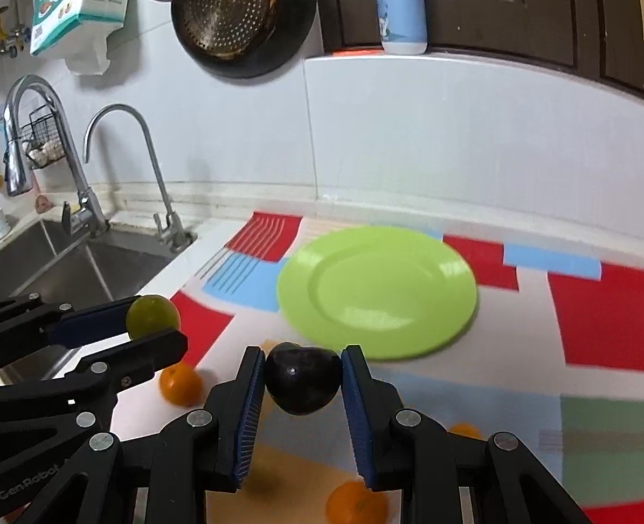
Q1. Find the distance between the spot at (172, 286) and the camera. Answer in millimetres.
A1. 406 millimetres.

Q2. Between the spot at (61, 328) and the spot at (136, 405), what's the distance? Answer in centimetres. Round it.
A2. 18 centimetres.

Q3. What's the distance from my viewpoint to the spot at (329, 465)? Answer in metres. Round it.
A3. 0.21 metres.

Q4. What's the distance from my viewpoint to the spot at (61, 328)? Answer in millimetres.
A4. 118 millimetres.

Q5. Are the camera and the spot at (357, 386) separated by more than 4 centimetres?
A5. Yes.

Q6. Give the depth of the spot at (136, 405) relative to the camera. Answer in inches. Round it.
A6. 10 inches.

